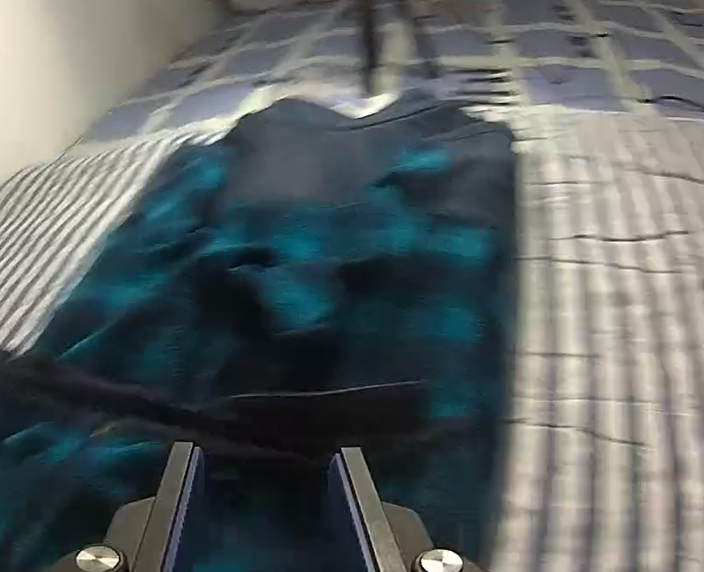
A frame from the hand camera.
How much more distant from the viewpoint is point column 468, row 216 than point column 227, row 374, in centimetres? Tell me briefly.
Around 4.4 centimetres deeper.
How far does point column 209, row 389 lie from the point of view of this shot, in centimetres? Tell me briefly.
Maybe 25.6 centimetres.
Which is more close to camera, point column 297, row 282 or point column 513, row 183? Tell me briefly.
Should be point column 297, row 282.
Find the distance between point column 608, row 310 and the camera. I need it in centimetres. Tell me briefly.
Somewhere near 27.1 centimetres.
Distance between point column 513, row 183 and point column 608, row 310 please
I need it in centimetres. Tell me briefly.
approx 10.9 centimetres
what's the real distance point column 209, row 389 to point column 468, row 216
I need it in centimetres. Tell me briefly.
I'd say 16.9 centimetres.
Give me the depth of point column 658, row 231. I need it in centimetres. Tell me briefly.
30.8 centimetres.
